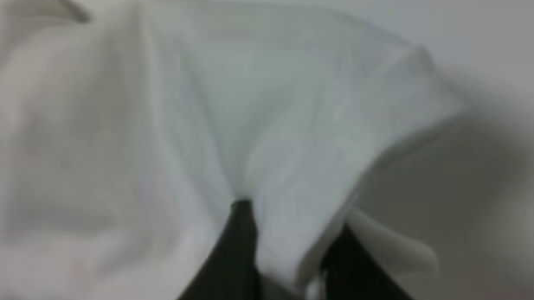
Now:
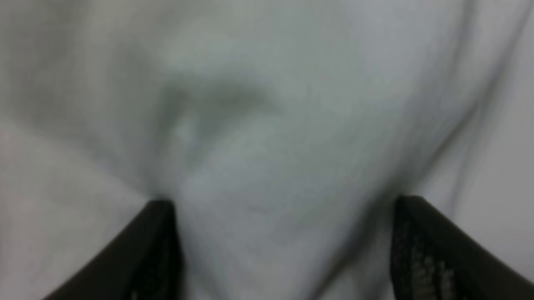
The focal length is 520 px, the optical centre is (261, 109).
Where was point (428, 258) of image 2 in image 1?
moved
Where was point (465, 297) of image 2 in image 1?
on the gripper
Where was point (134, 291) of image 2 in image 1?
on the gripper
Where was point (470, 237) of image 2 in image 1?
on the gripper
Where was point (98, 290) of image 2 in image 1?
on the gripper
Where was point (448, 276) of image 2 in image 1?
on the gripper
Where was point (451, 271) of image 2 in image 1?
on the gripper
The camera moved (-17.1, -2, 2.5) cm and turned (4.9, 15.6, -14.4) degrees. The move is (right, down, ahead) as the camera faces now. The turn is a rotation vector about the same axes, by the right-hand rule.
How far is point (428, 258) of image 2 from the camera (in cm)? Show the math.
Match in image 1: it moved, so can't triangulate
Estimated depth ≈ 11.3 cm
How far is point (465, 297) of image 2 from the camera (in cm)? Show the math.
Match in image 1: it moves with the camera, so can't triangulate
Estimated depth ≈ 10.0 cm
